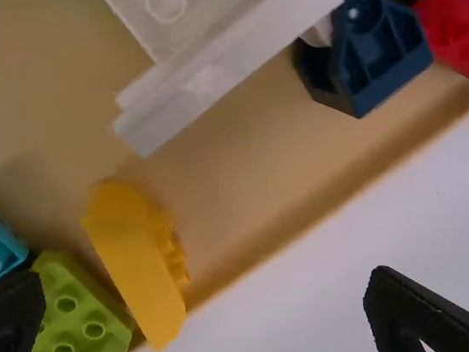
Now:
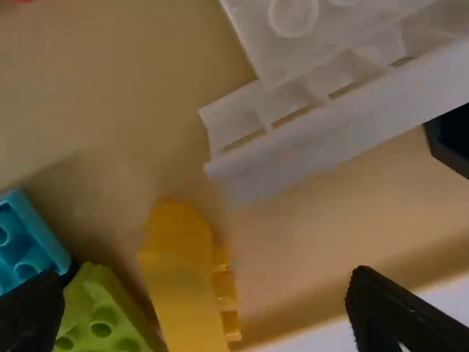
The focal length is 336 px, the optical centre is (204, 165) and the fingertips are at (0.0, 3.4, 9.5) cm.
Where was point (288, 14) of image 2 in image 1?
[163, 5]
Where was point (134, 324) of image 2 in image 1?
[98, 299]
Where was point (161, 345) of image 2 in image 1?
[129, 318]
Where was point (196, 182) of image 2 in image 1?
[124, 159]
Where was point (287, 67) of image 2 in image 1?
[174, 47]
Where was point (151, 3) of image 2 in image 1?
[52, 14]
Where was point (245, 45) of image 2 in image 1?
[136, 35]
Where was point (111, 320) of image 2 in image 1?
[73, 295]
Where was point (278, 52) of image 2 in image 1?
[164, 36]
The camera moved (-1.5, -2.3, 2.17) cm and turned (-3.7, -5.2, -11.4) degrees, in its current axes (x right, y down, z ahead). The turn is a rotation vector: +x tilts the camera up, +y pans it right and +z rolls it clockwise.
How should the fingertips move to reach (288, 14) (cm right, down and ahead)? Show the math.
Same point in image 1: (163, 5)
Lens distortion: small
Corrected for the turn = (163, 5) rotated by (3.7, 5.2, 11.4) degrees = (228, -24)
Parallax in x = 228 - 288 = -60 px
Pixels from centre = 228 - 204 = 24 px
Depth = (focal length * move right - pixels from centre * move ahead) / parallax = (336 * (-1.5) - 24 * 2.17) / (-60) = (-504 - 52.08) / (-60) = -556.08 / (-60) = 9.3 cm
Right of the camera = (x - centre x) * depth / focal length = (288 - 204) * 9.3 / 336 = 2.3 cm
Down from the camera = (y - centre y) * depth / focal length = (14 - 165) * 9.3 / 336 = -4.2 cm
Offset = (right, down, depth) - fingertips = (2.3, -4.2, 9.3) - (0.0, 3.4, 9.5) = (2.3, -7.6, -0.2) cm
Between the fingers? no
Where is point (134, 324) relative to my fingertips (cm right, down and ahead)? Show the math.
Same point in image 1: (98, 299)
Lens distortion: small
Corrected for the turn = (98, 299) rotated by (3.7, 5.2, 11.4) degrees = (111, 252)
Parallax in y = 252 - 324 = -72 px
Pixels from centre = 252 - 165 = 87 px
Depth = (focal length * move down - pixels from centre * move ahead) / parallax = (336 * (-2.3) - 87 * 2.17) / (-72) = (-772.8 - 188.79) / (-72) = -961.59 / (-72) = 13.4 cm
Right of the camera = (x - centre x) * depth / focal length = (134 - 204) * 13.4 / 336 = -2.8 cm
Down from the camera = (y - centre y) * depth / focal length = (324 - 165) * 13.4 / 336 = 6.3 cm
Offset = (right, down, depth) - fingertips = (-2.8, 6.3, 13.4) - (0.0, 3.4, 9.5) = (-2.8, 2.9, 3.9) cm
Between the fingers? no
